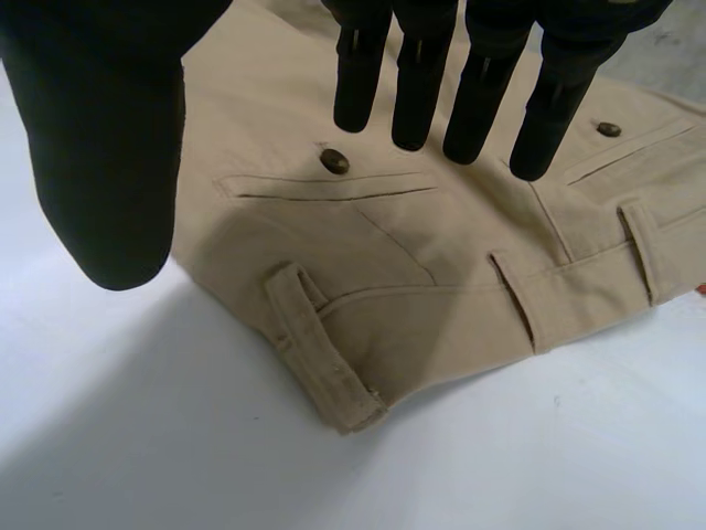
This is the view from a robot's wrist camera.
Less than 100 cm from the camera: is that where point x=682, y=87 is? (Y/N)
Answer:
Y
